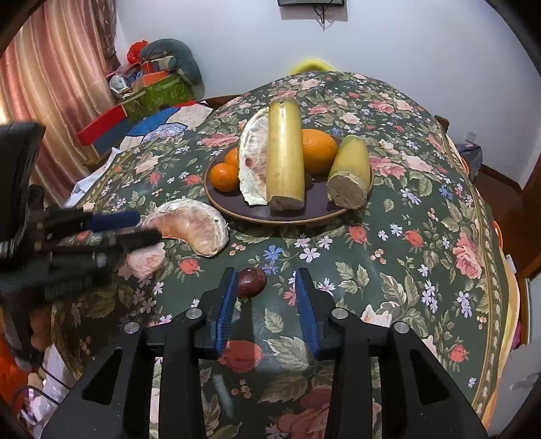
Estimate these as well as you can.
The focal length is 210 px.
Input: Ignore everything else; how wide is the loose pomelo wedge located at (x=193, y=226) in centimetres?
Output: Approx. 4.2 centimetres.
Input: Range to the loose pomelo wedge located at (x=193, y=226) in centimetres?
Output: Approx. 19.1 centimetres.
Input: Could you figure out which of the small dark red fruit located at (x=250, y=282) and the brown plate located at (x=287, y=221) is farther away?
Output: The brown plate.
